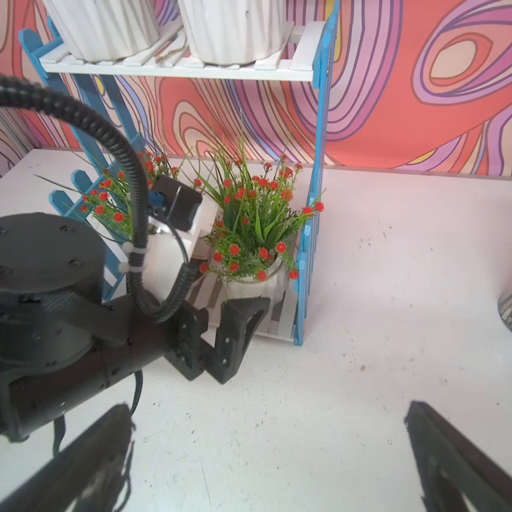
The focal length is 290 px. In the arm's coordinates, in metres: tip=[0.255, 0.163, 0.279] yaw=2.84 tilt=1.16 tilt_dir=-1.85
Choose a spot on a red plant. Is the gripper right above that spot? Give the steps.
Red plant: pixel (114, 199)
Going straight down, the gripper lands at: (287, 482)
Error right in the image ≈ -0.227 m
Error up in the image ≈ 0.278 m
Image right, in the arm's axes = (cos(yaw), sin(yaw)) = (cos(2.84), sin(2.84)) = (-0.955, 0.297)
Image up, in the arm's axes = (-sin(yaw), cos(yaw)) = (-0.297, -0.955)
Move = error right × image right + error up × image up = -0.227 × (-0.955, 0.297) + 0.278 × (-0.297, -0.955) = (0.134, -0.333) m
New position = tip + move = (0.255, 0.163) + (0.134, -0.333) = (0.389, -0.170) m
Distance to move = √(0.134² + (-0.333)²) = 0.359 m
Lined up (within 0.02 m)? 0.359 ≥ 0.02, so no
